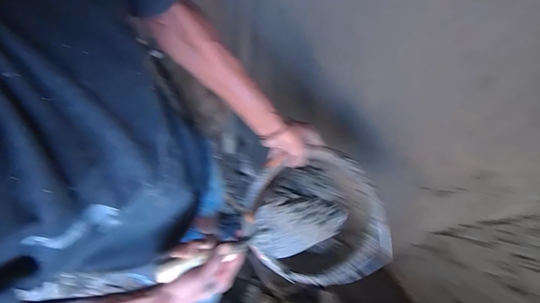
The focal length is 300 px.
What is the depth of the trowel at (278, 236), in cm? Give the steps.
Edges: (156, 268), (342, 227)
Actual span: about 30.7 cm
Span in the image = sqrt((342 - 156)^2 + (268 - 227)^2) = 190 px
Distance = focal length * actual span / span in the image = 300 * 30.7 / 190 = 48.5 cm
